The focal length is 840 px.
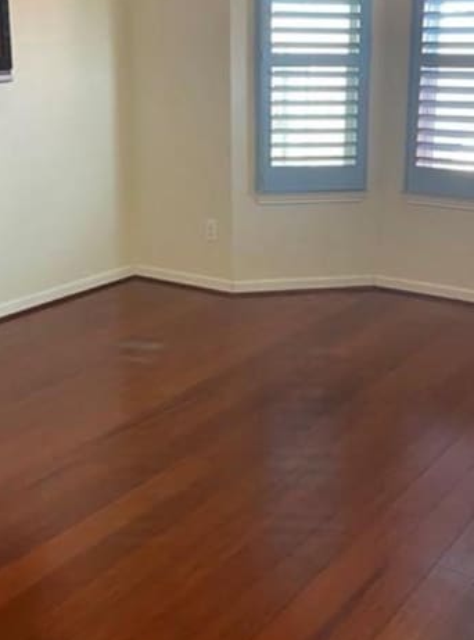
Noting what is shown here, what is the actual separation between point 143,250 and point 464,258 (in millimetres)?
1997

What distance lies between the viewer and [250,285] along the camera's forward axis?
5.01 metres

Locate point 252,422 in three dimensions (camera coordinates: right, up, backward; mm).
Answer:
(67, -402, -3362)

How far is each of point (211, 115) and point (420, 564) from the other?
3054 millimetres

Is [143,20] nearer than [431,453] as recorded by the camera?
No

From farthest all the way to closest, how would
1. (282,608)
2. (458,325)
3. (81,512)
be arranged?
(458,325) > (81,512) > (282,608)

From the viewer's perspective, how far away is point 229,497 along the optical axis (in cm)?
282

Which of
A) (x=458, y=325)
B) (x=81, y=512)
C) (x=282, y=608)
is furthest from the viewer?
(x=458, y=325)

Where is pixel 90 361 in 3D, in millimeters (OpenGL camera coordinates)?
(-679, -188, -4024)

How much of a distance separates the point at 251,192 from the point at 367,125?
0.79 meters

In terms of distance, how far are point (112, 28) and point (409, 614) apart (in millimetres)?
3809

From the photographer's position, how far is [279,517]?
8.90 feet

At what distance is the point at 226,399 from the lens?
3.59m

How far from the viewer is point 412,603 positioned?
90.0 inches

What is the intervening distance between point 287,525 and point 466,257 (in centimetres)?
261

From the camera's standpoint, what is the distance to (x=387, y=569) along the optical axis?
95.5 inches

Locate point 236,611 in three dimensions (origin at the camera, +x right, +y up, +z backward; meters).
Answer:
(0.00, -0.76, -2.28)

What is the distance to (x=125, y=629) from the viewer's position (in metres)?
2.22

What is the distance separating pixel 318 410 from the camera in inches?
137

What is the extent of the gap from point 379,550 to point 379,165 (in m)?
2.92

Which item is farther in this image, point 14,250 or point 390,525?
point 14,250

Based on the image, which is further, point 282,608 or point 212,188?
point 212,188

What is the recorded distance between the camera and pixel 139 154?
517cm
